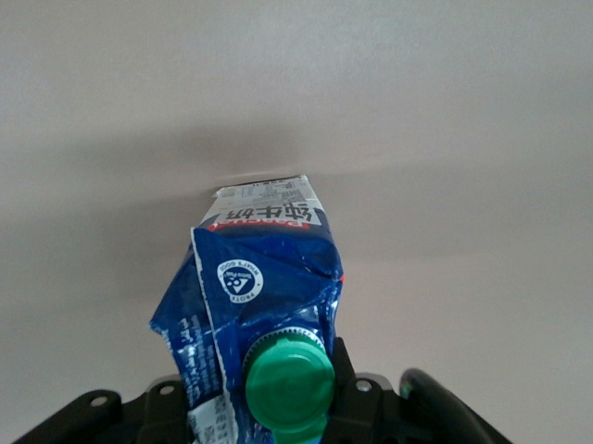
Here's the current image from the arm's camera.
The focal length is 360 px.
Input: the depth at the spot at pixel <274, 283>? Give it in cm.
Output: About 12.4 cm.
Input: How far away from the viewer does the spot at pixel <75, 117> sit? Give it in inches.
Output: About 10.8 in.
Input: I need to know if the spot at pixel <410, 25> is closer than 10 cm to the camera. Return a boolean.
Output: False
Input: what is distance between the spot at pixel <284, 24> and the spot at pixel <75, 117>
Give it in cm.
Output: About 17.5 cm.
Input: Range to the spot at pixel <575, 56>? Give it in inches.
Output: About 11.5 in.
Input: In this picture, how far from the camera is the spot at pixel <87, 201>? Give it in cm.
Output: About 29.7 cm.
